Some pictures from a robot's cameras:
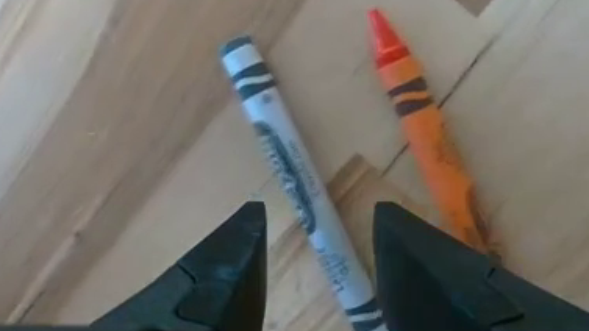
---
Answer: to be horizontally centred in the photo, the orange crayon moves left.
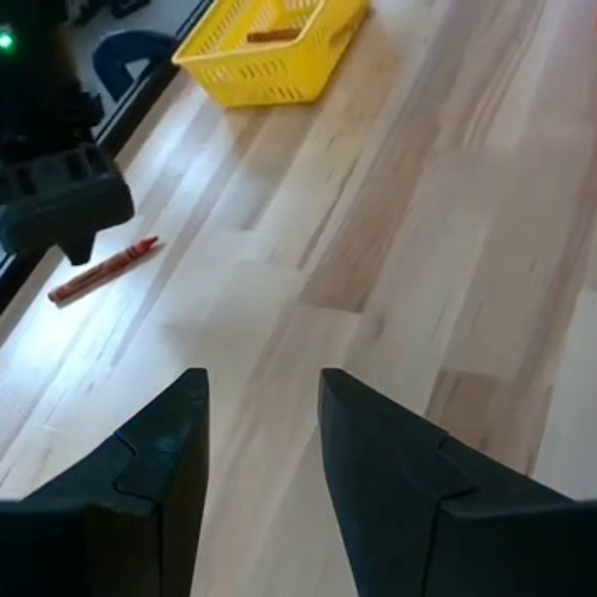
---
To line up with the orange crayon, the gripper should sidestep left.
